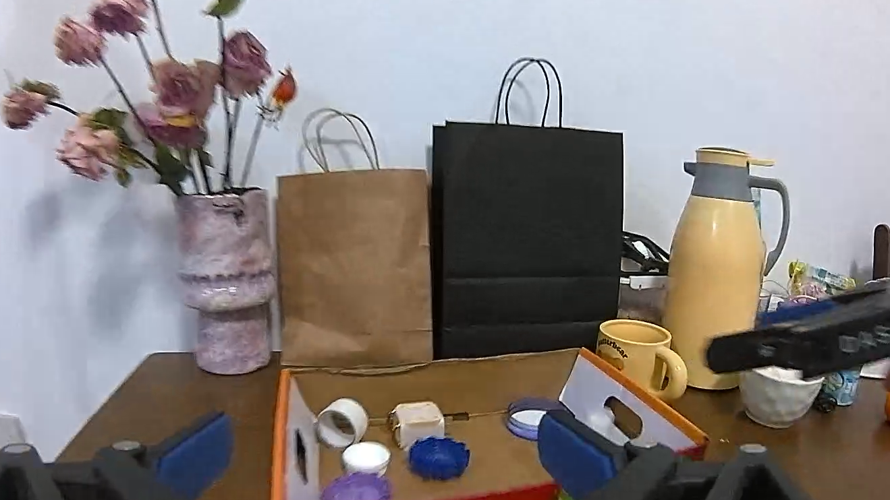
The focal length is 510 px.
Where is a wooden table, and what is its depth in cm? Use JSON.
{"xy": [174, 402], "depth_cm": 56.5}
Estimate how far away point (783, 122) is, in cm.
72.2
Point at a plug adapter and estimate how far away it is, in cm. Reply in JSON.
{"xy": [420, 422], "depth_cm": 46.7}
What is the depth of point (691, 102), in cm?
70.6
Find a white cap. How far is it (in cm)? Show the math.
Pixel: (366, 457)
Opposite edges: (341, 455), (390, 459)
Apparent size = √((390 − 341)² + (459 − 455)²) = 49 px
Real size ≈ 4.4 cm
Distance = focal length × real size ÷ apparent size = 510 × 4.4 ÷ 49 = 45.8 cm
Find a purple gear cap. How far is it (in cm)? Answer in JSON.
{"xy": [356, 491], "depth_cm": 37.5}
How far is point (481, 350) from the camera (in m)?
0.661
